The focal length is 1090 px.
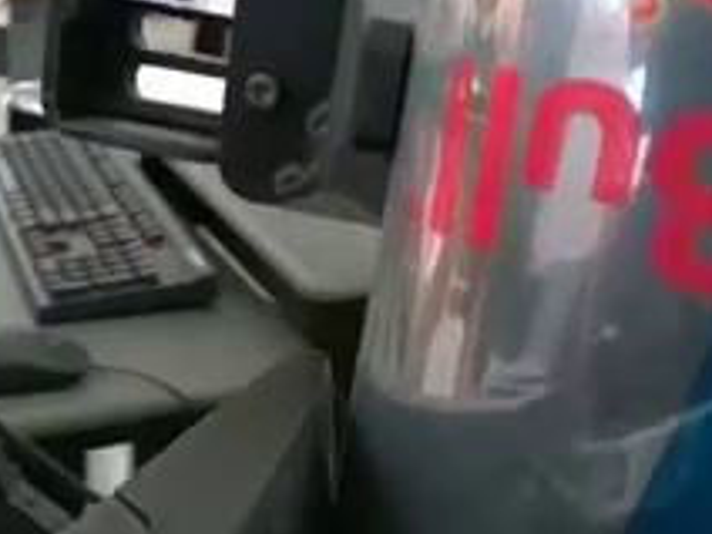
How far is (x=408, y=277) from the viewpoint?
3.68 inches

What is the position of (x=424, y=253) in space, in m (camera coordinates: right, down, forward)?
(0.006, -0.001, 0.092)

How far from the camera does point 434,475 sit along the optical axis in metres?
0.091

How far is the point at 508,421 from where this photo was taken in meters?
0.087

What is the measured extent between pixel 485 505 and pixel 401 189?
28 millimetres

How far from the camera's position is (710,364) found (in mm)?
81

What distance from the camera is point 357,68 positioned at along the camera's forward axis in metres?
0.162

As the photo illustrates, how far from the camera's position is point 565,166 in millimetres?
82

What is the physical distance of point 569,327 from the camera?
0.083m

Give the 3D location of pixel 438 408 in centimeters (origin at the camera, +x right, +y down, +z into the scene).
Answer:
(0.7, 1.2, 9.0)

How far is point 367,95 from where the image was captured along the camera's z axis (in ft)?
0.533

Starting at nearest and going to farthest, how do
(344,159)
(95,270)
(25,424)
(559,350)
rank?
(559,350) < (344,159) < (25,424) < (95,270)

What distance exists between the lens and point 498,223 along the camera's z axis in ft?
0.281

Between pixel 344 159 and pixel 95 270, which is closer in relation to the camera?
pixel 344 159

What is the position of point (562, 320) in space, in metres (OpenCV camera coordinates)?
(0.016, 0.004, 0.084)

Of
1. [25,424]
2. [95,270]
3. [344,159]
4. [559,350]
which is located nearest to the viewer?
[559,350]

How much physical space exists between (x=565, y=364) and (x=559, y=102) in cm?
2.0

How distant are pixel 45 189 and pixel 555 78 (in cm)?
113.6

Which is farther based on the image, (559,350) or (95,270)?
(95,270)

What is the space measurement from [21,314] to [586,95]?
92.6cm

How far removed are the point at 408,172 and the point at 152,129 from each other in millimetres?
115

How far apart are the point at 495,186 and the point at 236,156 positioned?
108mm

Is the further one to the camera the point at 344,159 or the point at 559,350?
the point at 344,159
